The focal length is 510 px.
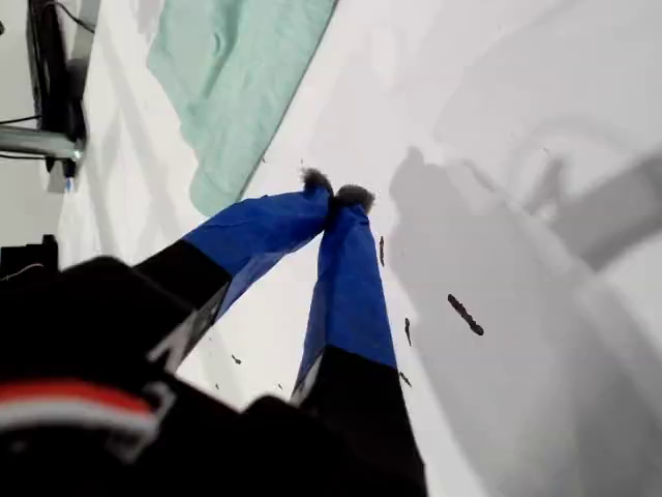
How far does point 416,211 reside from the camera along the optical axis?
0.167 metres

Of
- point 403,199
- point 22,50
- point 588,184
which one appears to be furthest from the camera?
point 22,50

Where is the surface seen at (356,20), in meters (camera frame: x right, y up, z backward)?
(0.010, 0.083, -0.186)

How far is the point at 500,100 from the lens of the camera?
14.1 centimetres

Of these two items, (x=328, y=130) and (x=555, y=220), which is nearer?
(x=555, y=220)

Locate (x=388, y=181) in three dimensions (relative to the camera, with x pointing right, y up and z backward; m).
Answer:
(0.021, 0.023, -0.175)

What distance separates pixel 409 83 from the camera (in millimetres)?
167

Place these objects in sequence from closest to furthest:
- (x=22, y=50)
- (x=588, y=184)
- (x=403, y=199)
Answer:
1. (x=588, y=184)
2. (x=403, y=199)
3. (x=22, y=50)

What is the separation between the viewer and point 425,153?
6.42 inches

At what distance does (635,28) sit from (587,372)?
8.1 centimetres

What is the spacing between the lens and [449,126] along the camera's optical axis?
0.509ft

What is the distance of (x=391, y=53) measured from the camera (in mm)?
173

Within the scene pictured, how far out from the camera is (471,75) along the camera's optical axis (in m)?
0.148

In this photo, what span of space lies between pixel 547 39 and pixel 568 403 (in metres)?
0.093

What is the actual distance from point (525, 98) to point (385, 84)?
55 mm

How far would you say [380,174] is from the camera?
17.8 cm

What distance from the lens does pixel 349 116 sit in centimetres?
19.2

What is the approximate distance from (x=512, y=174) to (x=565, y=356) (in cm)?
5.0

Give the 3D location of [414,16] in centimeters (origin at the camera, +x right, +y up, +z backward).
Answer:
(2.8, 7.5, -16.4)

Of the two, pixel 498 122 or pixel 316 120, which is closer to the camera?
pixel 498 122

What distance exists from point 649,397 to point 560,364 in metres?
0.021

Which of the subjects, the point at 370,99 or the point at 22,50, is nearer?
the point at 370,99
